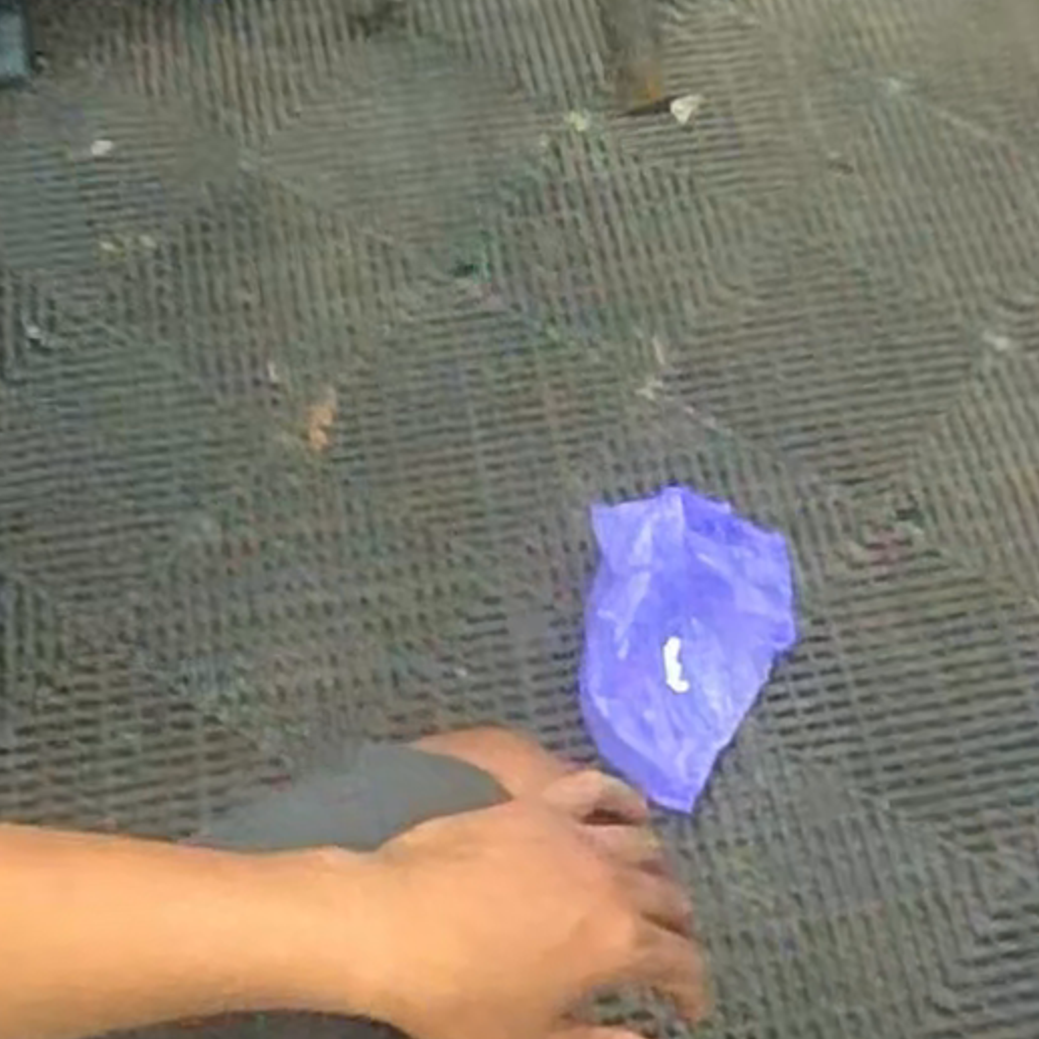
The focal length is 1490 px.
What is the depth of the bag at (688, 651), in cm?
101.5
